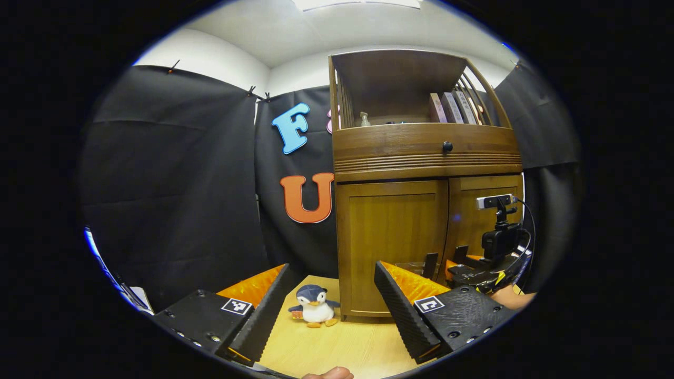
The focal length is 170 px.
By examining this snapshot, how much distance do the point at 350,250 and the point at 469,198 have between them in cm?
32.3

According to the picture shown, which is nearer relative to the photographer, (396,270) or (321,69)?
(396,270)

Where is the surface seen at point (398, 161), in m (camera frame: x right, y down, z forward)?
(0.138, -0.074, 0.351)

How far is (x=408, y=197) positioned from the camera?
0.347 m

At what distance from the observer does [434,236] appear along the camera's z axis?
33.5cm

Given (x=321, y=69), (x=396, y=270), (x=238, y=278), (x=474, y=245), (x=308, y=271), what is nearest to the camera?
(x=396, y=270)

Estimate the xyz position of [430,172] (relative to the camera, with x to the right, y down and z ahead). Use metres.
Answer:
(0.209, -0.047, 0.328)

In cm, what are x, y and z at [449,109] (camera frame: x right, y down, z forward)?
(46.9, -38.2, 50.2)

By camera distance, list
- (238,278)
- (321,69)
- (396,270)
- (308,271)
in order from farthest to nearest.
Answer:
(321,69) → (308,271) → (238,278) → (396,270)

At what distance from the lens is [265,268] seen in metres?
0.798

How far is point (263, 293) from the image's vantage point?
88 millimetres

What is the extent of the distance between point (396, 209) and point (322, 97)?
2.975 ft

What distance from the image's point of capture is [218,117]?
0.647 m

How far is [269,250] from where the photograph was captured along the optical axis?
883 mm

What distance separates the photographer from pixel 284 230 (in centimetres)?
88.2

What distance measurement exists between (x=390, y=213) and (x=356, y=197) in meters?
0.089

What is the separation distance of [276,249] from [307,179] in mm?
509

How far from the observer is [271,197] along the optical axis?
87.0 centimetres

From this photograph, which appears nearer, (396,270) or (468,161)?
(396,270)

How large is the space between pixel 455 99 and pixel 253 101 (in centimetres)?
109.6

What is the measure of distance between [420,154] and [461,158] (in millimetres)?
106

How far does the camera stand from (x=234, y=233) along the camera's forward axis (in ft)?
2.283

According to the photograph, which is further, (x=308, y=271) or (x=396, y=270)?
(x=308, y=271)
